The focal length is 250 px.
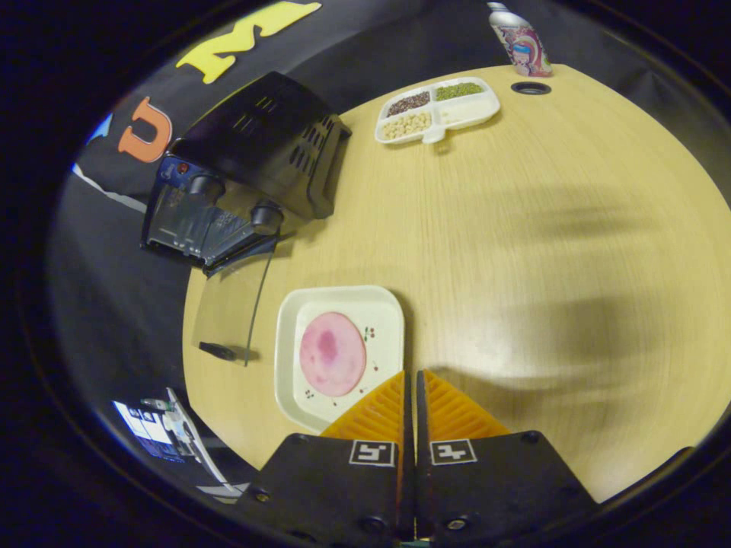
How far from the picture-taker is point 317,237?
285 mm

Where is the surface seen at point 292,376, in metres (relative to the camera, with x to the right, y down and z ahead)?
(-0.081, 0.120, 0.230)

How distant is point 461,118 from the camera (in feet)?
0.663

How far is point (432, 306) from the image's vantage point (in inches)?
6.85

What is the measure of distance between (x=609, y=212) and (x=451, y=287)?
0.144m

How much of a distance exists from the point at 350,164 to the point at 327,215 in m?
0.092

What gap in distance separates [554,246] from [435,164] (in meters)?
0.147

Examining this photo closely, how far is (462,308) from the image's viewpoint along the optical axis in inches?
6.28

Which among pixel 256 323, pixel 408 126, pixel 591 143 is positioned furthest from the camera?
pixel 256 323

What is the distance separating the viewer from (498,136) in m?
0.181

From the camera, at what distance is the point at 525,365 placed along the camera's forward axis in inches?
4.73

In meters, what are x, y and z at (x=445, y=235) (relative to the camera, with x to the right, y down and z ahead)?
(0.062, -0.035, 0.185)

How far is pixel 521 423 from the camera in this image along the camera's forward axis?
0.104 m

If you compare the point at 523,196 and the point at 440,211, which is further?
the point at 440,211

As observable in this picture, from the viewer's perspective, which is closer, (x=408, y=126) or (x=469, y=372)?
(x=469, y=372)

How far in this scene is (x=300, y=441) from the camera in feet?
0.215

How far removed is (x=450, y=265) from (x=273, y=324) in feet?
0.754

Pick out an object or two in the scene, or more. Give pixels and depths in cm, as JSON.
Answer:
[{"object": "food", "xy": [332, 353], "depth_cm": 20.2}, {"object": "oven", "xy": [248, 171], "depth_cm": 19.0}, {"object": "plate", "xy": [385, 304], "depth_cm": 18.8}, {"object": "snack tray", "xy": [439, 111], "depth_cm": 22.3}]
